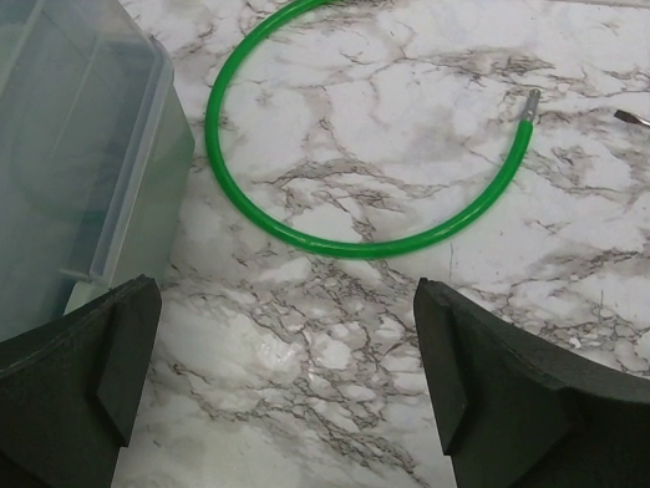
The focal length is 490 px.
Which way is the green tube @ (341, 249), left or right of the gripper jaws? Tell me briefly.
From the hand's current position, the green tube @ (341, 249) is to the right.
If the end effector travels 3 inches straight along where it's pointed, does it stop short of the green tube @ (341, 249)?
yes
